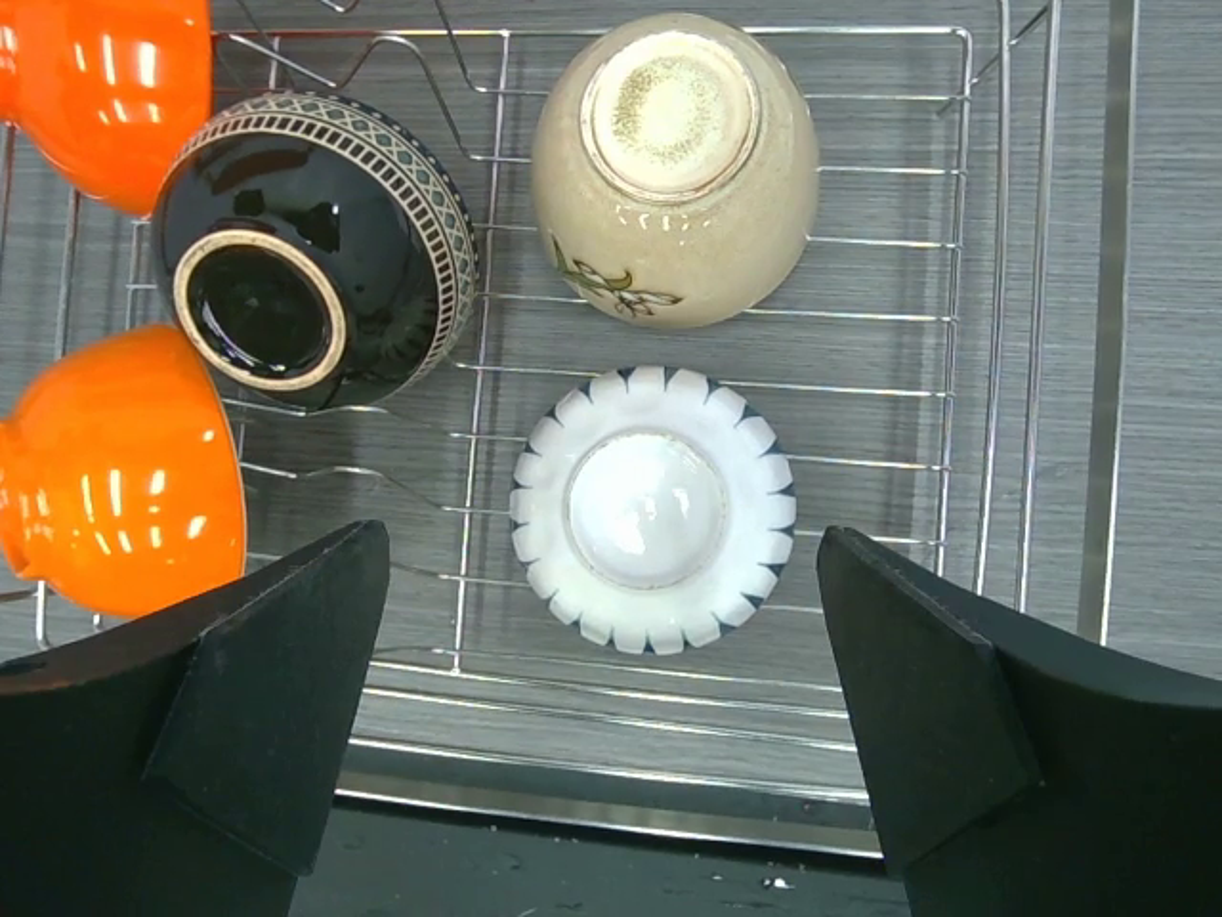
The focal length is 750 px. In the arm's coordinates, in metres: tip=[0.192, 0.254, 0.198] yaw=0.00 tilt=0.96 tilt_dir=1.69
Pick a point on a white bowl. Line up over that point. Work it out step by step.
White bowl: at (652, 505)
Going straight down, the gripper lands at: (656, 533)
Error right in the picture ~ -0.002 m
Error up in the picture ~ 0.009 m
Picture right, in the arm's axes = (cos(yaw), sin(yaw)) = (cos(0.00), sin(0.00)) = (1.000, 0.000)
Picture up, in the arm's axes = (-sin(yaw), cos(yaw)) = (0.000, 1.000)
Move = error right * picture right + error up * picture up = -0.002 * (1.000, 0.000) + 0.009 * (0.000, 1.000) = (-0.002, 0.009) m
Goal = tip + move = (0.192, 0.254) + (-0.002, 0.009) = (0.190, 0.263) m
Distance to move = sqrt((-0.002)**2 + 0.009**2) = 0.009 m
Lined up before moving (within 0.02 m)? 0.009 < 0.02, so yes
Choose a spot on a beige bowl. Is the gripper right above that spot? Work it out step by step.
Beige bowl: at (676, 148)
Going straight down, the gripper lands at: (656, 533)
Error right in the picture ~ 0.007 m
Error up in the picture ~ 0.128 m
Picture right, in the arm's axes = (cos(yaw), sin(yaw)) = (cos(0.00), sin(0.00)) = (1.000, 0.000)
Picture up, in the arm's axes = (-sin(yaw), cos(yaw)) = (0.000, 1.000)
Move = error right * picture right + error up * picture up = 0.007 * (1.000, 0.000) + 0.128 * (0.000, 1.000) = (0.007, 0.128) m
Goal = tip + move = (0.192, 0.254) + (0.007, 0.128) = (0.199, 0.382) m
Distance to move = sqrt(0.007**2 + 0.128**2) = 0.128 m
Lined up (within 0.02 m)? 0.128 >= 0.02, so no
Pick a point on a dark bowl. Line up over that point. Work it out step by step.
Dark bowl: at (316, 258)
Going straight down, the gripper lands at: (656, 533)
Error right in the picture ~ -0.098 m
Error up in the picture ~ 0.082 m
Picture right, in the arm's axes = (cos(yaw), sin(yaw)) = (cos(0.00), sin(0.00)) = (1.000, 0.000)
Picture up, in the arm's axes = (-sin(yaw), cos(yaw)) = (0.000, 1.000)
Move = error right * picture right + error up * picture up = -0.098 * (1.000, 0.000) + 0.082 * (0.000, 1.000) = (-0.098, 0.082) m
Goal = tip + move = (0.192, 0.254) + (-0.098, 0.082) = (0.094, 0.336) m
Distance to move = sqrt((-0.098)**2 + 0.082**2) = 0.128 m
Lined up before moving (within 0.02 m)? 0.128 >= 0.02, so no
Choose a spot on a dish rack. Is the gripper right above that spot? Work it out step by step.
Dish rack: at (888, 363)
Going straight down, the gripper lands at: (656, 533)
Error right in the picture ~ 0.091 m
Error up in the picture ~ 0.072 m
Picture right, in the arm's axes = (cos(yaw), sin(yaw)) = (cos(0.00), sin(0.00)) = (1.000, 0.000)
Picture up, in the arm's axes = (-sin(yaw), cos(yaw)) = (0.000, 1.000)
Move = error right * picture right + error up * picture up = 0.091 * (1.000, 0.000) + 0.072 * (0.000, 1.000) = (0.091, 0.072) m
Goal = tip + move = (0.192, 0.254) + (0.091, 0.072) = (0.283, 0.326) m
Distance to move = sqrt(0.091**2 + 0.072**2) = 0.116 m
Lined up (within 0.02 m)? 0.116 >= 0.02, so no
